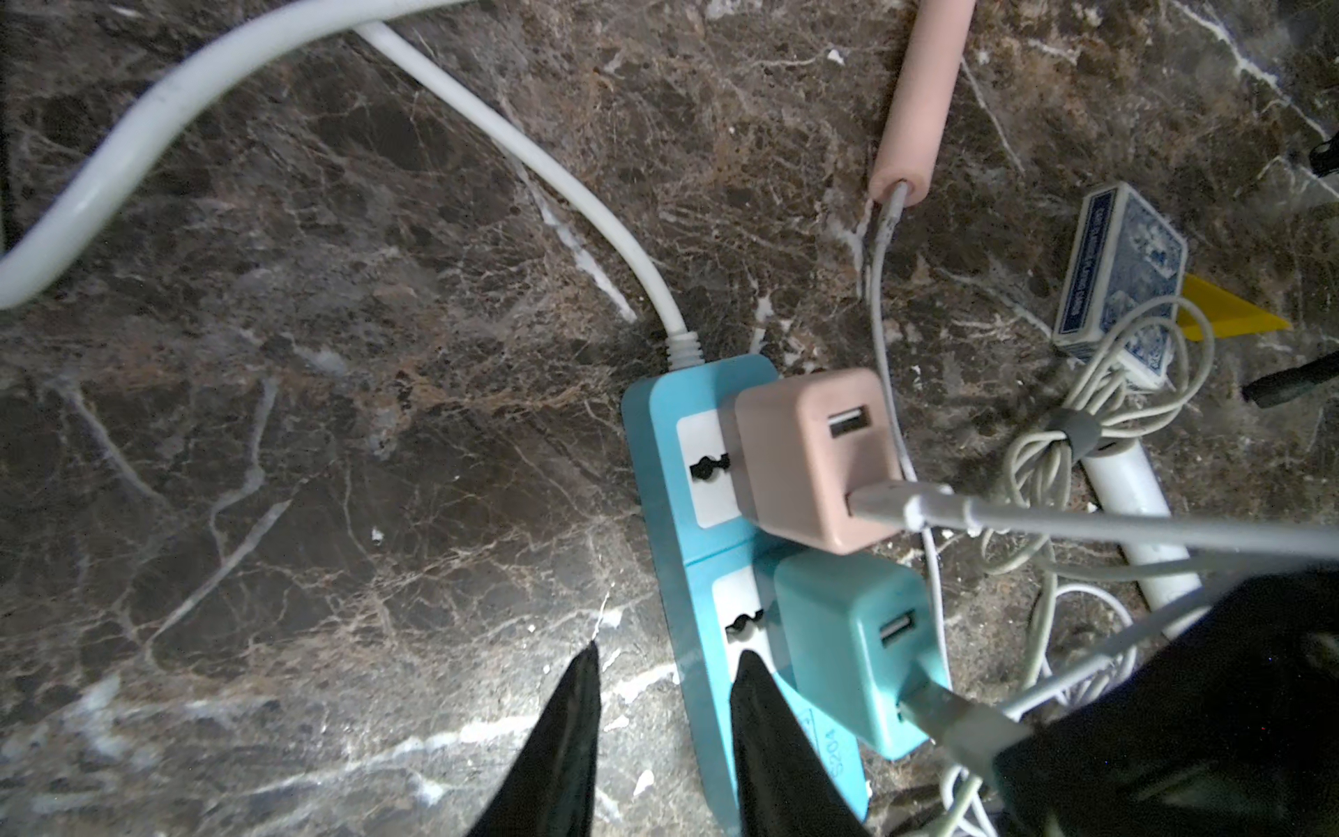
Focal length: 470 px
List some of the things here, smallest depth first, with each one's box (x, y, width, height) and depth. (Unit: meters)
teal USB charger: [755, 548, 192, 212]; 0.114 m
pink USB charger: [723, 368, 179, 187]; 0.114 m
blue power strip: [622, 355, 246, 479]; 0.148 m
pink cylindrical handle: [869, 0, 106, 206]; 0.205 m
white cylinder: [1082, 439, 124, 199]; 0.240 m

